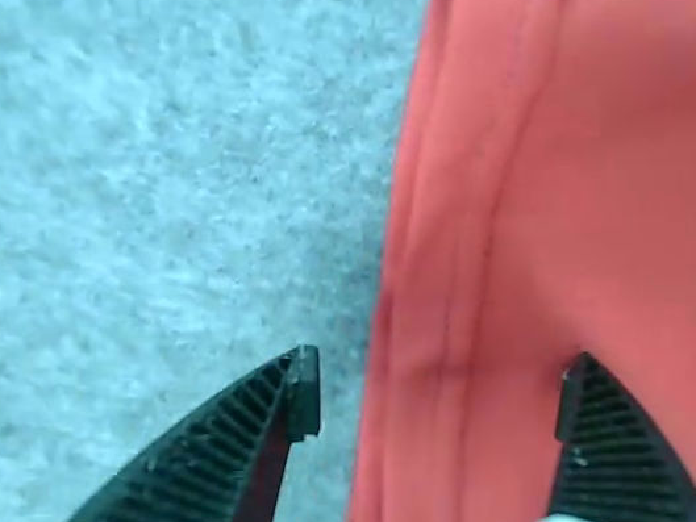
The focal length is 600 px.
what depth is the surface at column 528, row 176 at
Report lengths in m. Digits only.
0.107
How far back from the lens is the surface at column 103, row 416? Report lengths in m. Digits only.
0.135
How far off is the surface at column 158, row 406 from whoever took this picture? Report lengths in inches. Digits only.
5.3
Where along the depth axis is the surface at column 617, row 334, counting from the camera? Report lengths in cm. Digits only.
11.6
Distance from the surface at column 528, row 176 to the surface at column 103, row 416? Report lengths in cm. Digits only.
10.5
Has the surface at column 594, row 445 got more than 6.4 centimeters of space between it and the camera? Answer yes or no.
Yes
